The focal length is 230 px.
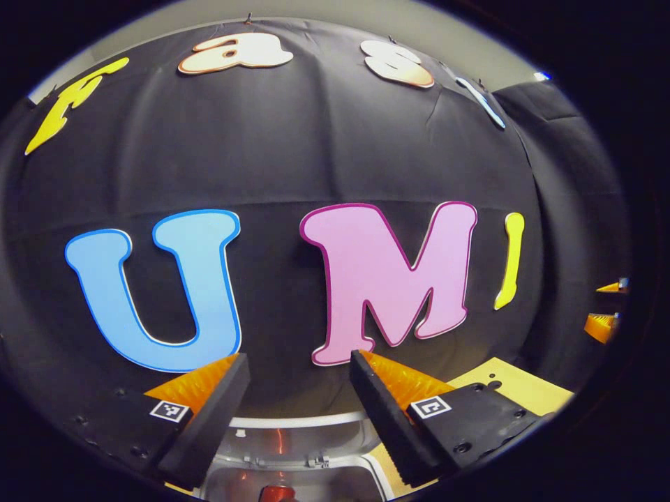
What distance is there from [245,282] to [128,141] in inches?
13.17

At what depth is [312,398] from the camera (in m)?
0.369

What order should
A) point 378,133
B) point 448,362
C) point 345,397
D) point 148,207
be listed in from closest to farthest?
point 148,207
point 378,133
point 345,397
point 448,362

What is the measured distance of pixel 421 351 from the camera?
420mm

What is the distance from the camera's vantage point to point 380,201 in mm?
334

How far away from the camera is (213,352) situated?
0.283 meters

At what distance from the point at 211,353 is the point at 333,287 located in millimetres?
234

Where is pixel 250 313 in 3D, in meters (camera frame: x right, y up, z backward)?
(-0.122, -0.105, -0.300)

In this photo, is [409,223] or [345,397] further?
[345,397]

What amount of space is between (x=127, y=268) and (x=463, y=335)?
710 mm

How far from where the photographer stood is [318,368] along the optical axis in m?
0.351

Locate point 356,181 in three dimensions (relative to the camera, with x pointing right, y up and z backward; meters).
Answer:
(0.035, 0.118, -0.321)

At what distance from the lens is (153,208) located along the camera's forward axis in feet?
0.758

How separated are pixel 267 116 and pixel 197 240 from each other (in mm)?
235

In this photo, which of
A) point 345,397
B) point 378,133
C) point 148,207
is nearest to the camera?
point 148,207

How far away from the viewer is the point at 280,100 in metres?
0.273

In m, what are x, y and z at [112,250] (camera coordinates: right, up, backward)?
(-0.321, 0.005, -0.204)

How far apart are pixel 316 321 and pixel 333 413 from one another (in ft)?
1.083

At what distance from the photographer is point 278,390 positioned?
1.116 feet

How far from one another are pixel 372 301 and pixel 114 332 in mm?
458

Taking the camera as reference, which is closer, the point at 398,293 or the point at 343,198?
the point at 343,198

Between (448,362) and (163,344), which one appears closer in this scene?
(163,344)

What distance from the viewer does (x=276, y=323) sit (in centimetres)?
31.4
